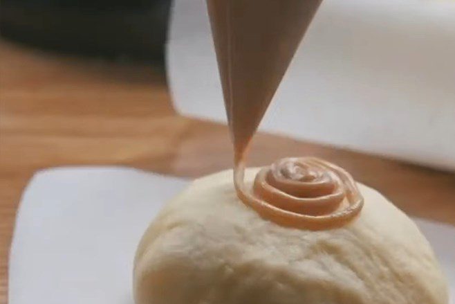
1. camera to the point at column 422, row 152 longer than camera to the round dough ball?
Yes.
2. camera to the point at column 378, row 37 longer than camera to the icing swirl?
Yes.
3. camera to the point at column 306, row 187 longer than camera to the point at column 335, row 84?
No.
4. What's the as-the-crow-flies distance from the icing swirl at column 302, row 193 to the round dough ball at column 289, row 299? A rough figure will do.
3cm.
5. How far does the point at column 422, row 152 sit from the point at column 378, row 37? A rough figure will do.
4cm.
